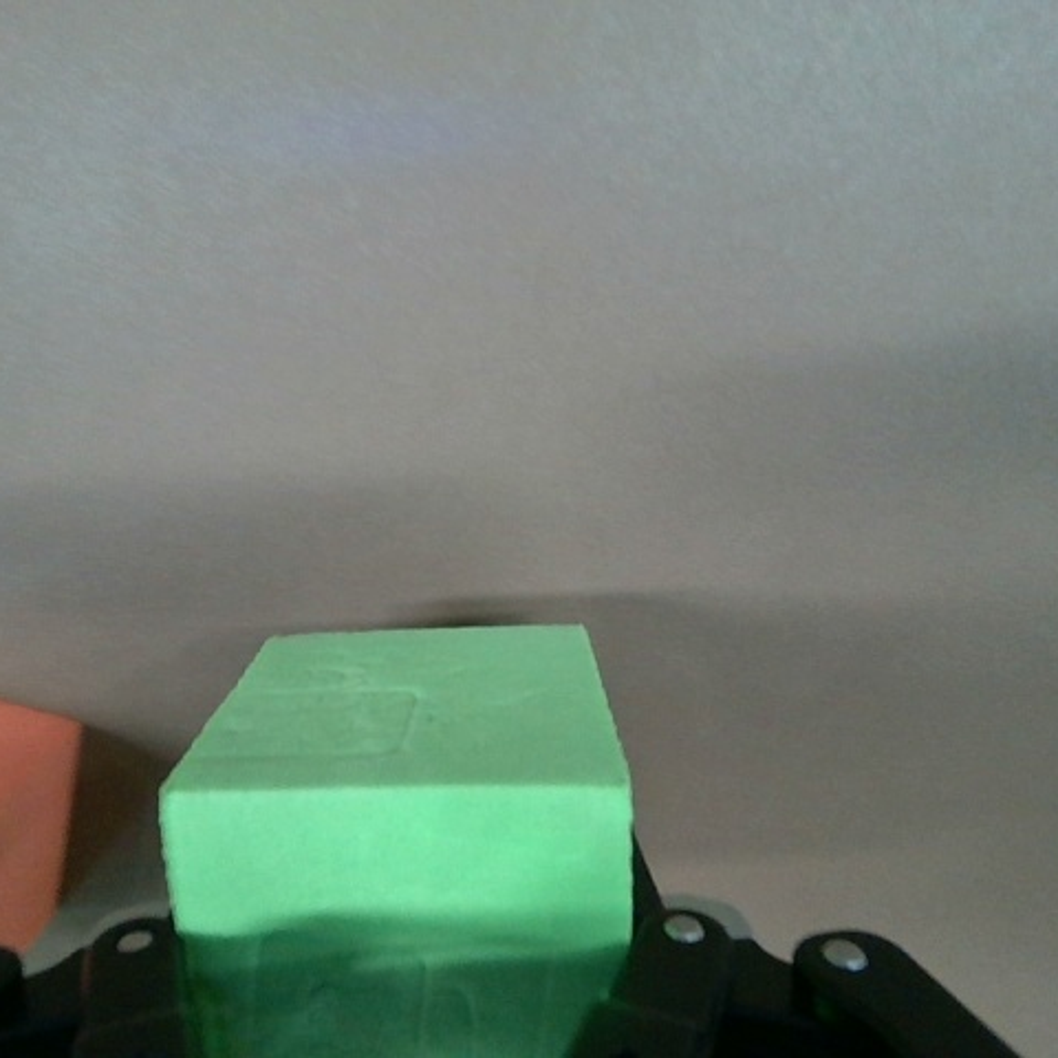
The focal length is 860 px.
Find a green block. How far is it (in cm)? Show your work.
Pixel: (400, 810)
Edges: (164, 841), (629, 841)
Apparent size = 629 - 164 = 465 px
Real size ≈ 5.6 cm
Distance = focal length × real size / apparent size = 860 × 5.6 / 465 = 10.4 cm
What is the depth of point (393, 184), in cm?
17.0
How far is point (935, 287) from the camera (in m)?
0.170
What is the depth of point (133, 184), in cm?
17.3
